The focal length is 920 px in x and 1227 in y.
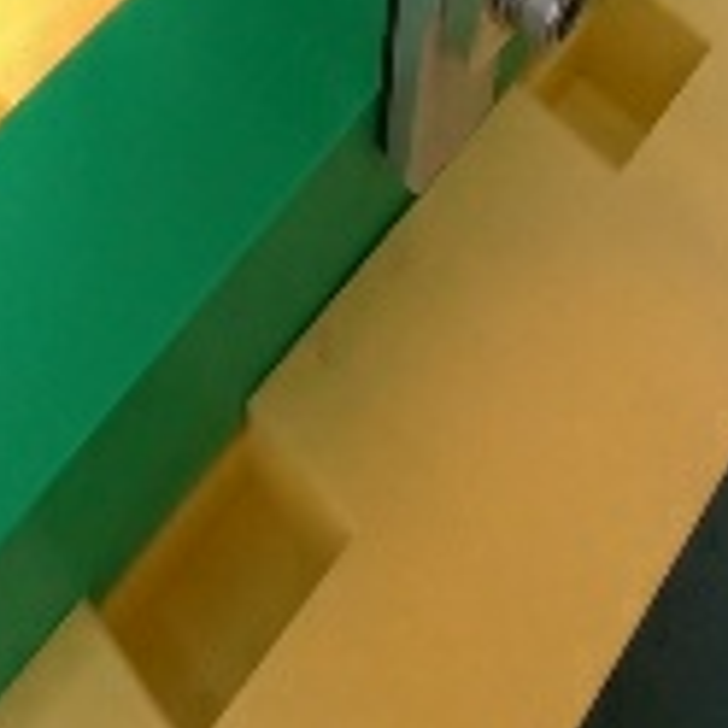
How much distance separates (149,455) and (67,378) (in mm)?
18

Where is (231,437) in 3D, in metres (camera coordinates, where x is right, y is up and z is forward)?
(-0.021, -0.009, 0.147)

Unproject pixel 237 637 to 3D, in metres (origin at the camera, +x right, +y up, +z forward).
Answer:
(-0.022, -0.034, 0.158)

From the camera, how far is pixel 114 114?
4.79 inches

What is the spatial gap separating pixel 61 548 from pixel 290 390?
43 millimetres

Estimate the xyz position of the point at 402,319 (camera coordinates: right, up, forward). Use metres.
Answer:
(0.006, 0.006, 0.152)

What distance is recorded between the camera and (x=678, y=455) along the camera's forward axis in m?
0.15

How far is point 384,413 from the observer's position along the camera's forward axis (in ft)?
0.48

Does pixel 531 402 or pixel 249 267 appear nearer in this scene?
pixel 249 267

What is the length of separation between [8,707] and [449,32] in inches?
3.54

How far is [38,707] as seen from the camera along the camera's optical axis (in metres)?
0.13

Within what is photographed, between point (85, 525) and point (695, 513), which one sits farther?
point (695, 513)

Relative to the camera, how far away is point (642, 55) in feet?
0.63

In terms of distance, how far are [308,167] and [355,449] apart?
37mm

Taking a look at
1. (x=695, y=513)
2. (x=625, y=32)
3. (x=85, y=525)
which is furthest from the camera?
(x=625, y=32)

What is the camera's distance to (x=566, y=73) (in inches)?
7.88

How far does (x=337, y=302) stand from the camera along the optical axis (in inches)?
5.97

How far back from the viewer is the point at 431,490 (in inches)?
5.59

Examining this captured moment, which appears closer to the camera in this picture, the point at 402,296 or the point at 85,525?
the point at 85,525

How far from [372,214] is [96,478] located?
0.183 feet

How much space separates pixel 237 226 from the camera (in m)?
0.12

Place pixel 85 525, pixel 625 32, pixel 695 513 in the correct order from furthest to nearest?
pixel 625 32, pixel 695 513, pixel 85 525
